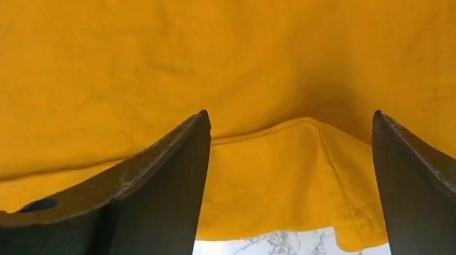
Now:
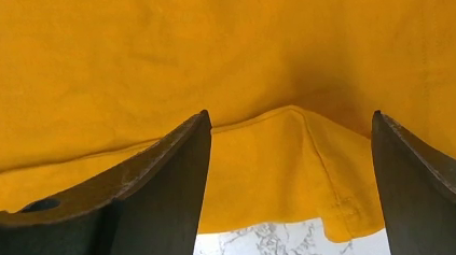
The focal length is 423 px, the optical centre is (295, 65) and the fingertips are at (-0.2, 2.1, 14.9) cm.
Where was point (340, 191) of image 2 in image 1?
[353, 201]
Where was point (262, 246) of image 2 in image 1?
[274, 254]
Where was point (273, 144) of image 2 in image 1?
[287, 155]
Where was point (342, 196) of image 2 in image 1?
[355, 206]
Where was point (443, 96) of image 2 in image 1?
[453, 109]
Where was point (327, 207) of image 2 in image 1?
[340, 217]
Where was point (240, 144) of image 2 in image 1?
[255, 154]
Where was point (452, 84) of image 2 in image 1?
out of view
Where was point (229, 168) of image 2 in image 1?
[243, 177]
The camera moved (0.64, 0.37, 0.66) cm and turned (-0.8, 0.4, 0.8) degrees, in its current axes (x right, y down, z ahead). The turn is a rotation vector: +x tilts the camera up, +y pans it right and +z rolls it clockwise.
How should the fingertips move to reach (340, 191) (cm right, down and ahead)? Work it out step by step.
In image 1: (353, 201)
Lens distortion: small
Corrected for the turn = (353, 201) rotated by (0.8, -0.4, -0.8) degrees = (352, 194)
Disparity in x = 352 − 340 = 12 px
Pixels from centre = 352 − 295 = 57 px
Depth = (focal length × move right − pixels from centre × move ahead) / disparity = (423 × 0.64 − 57 × 0.66) / 12 = (270.72 − 37.62) / 12 = 233.1 / 12 = 19.4 cm
Right of the camera = (x − centre x) × depth / focal length = (340 − 295) × 19.4 / 423 = 2.1 cm
Down from the camera = (y − centre y) × depth / focal length = (191 − 65) × 19.4 / 423 = 5.8 cm
Offset = (right, down, depth) − fingertips = (2.1, 5.8, 19.4) − (-0.2, 2.1, 14.9) = (2.3, 3.7, 4.5) cm
If I closed now, would that point be between the fingertips? no
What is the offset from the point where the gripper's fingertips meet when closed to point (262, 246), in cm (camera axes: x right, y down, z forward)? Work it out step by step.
In image 1: (274, 254)
Lens distortion: small
Corrected for the turn = (274, 254) rotated by (0.8, -0.4, -0.8) degrees = (274, 247)
Disparity in x = 274 − 262 = 12 px
Pixels from centre = 274 − 295 = -21 px
Depth = (focal length × move right − pixels from centre × move ahead) / disparity = (423 × 0.64 − (-21) × 0.66) / 12 = (270.72 − (-13.86)) / 12 = 284.58 / 12 = 23.7 cm
Right of the camera = (x − centre x) × depth / focal length = (262 − 295) × 23.7 / 423 = -1.8 cm
Down from the camera = (y − centre y) × depth / focal length = (246 − 65) × 23.7 / 423 = 10.1 cm
Offset = (right, down, depth) − fingertips = (-1.8, 10.1, 23.7) − (-0.2, 2.1, 14.9) = (-1.6, 8.0, 8.8) cm
If I closed now, would that point be between the fingertips? no
